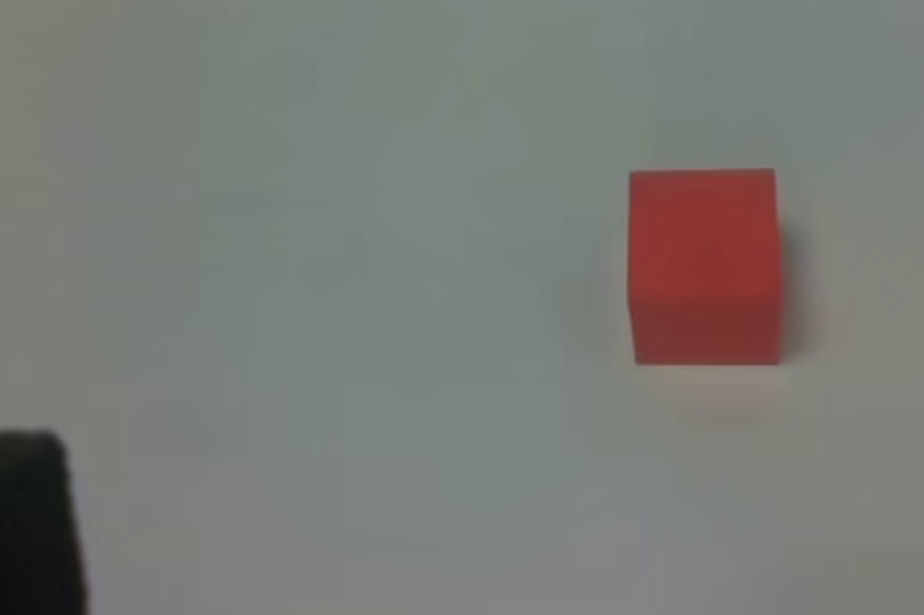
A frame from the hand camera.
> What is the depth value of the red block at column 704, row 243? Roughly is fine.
Roughly 371 mm.
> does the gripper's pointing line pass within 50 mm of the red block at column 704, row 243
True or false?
False.
